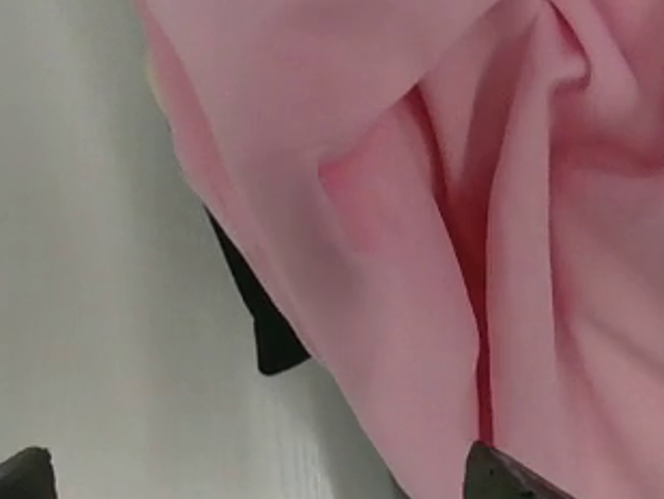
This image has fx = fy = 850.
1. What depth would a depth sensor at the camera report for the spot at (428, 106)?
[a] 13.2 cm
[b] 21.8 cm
b
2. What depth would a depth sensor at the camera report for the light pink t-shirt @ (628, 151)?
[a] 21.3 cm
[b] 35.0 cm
a
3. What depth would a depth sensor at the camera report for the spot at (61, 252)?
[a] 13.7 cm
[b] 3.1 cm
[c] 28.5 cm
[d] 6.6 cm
c
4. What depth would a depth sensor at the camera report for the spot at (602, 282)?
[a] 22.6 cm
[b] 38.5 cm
a
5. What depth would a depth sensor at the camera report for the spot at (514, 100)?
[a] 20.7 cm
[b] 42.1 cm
a
